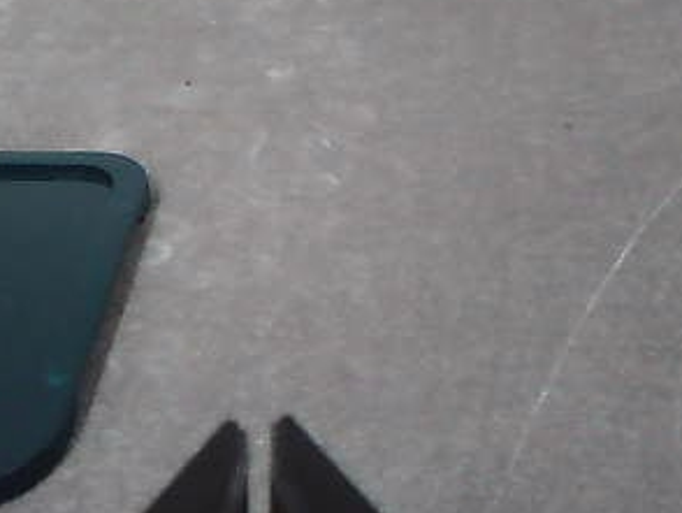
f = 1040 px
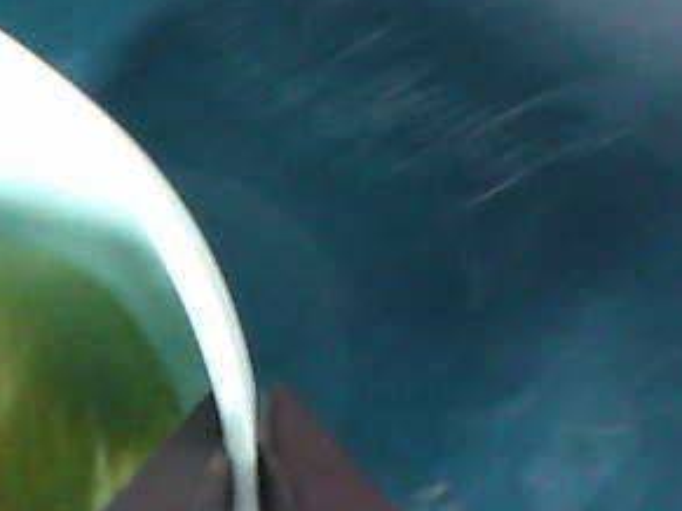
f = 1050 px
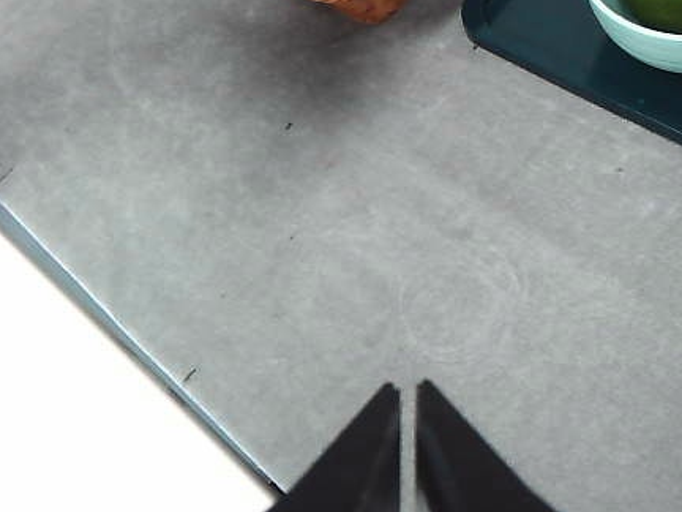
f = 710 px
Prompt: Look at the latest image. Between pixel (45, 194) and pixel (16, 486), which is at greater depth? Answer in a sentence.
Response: Pixel (45, 194) is deeper.

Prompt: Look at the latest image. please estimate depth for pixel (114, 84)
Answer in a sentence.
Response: The camera is 50.8 cm from pixel (114, 84).

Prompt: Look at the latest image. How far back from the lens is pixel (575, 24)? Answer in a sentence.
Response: That's 39.0 cm.

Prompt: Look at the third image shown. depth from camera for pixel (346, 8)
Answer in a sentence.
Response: It's 41.5 cm away.

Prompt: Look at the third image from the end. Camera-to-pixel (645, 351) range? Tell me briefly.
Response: About 31.3 cm from the camera.

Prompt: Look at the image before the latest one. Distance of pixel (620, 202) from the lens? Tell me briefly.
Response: Maybe 24.0 cm.

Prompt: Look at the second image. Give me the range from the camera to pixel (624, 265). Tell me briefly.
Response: About 24.0 cm from the camera.

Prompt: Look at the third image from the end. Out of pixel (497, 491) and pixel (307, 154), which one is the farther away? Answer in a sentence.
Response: That's pixel (307, 154).

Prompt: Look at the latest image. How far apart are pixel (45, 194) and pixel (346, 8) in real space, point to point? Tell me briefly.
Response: About 23.3 cm, straight-line.

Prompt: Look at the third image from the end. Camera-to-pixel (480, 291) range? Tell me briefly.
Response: 33.5 cm or so.

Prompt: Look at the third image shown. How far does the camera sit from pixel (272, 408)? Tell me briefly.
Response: Close to 36.5 cm.

